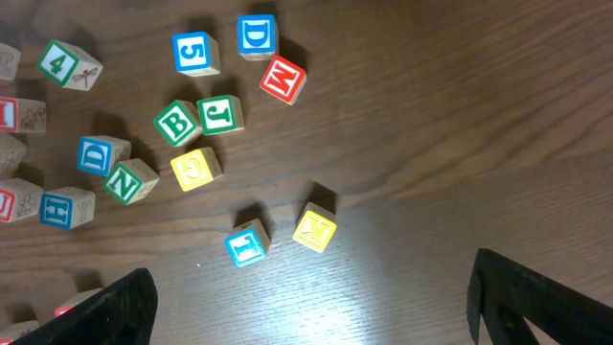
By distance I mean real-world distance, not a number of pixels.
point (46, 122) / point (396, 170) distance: 0.35 meters
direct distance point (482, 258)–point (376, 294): 0.25 meters
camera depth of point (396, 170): 0.30 meters
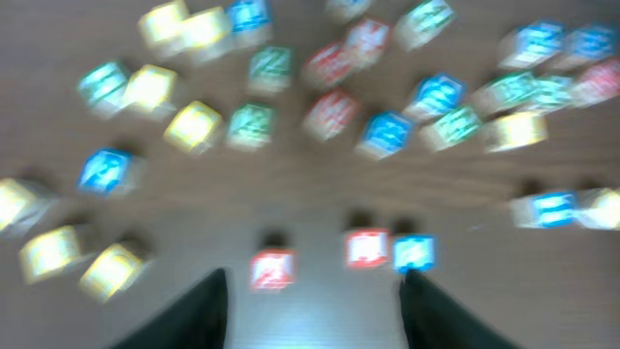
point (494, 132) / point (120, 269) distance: 0.38 meters
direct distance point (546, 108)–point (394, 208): 0.19 meters
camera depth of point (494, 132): 0.33 meters
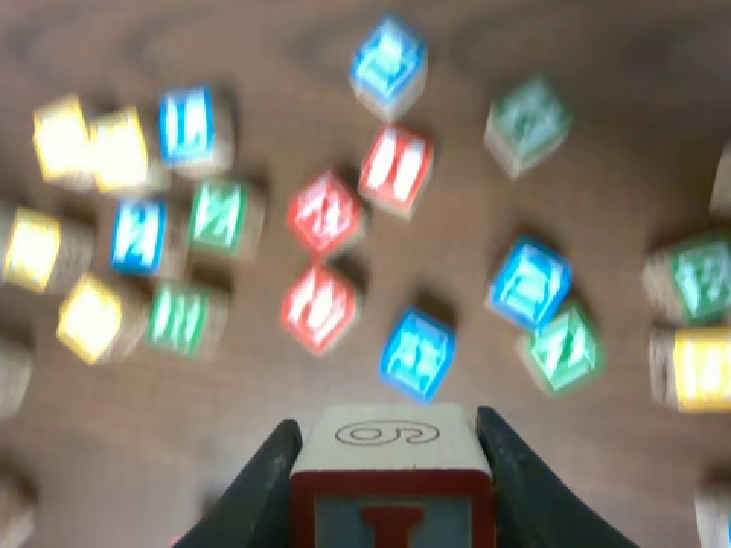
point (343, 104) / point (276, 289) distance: 0.12 meters
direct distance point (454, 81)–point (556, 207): 0.09 meters
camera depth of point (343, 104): 0.29 meters
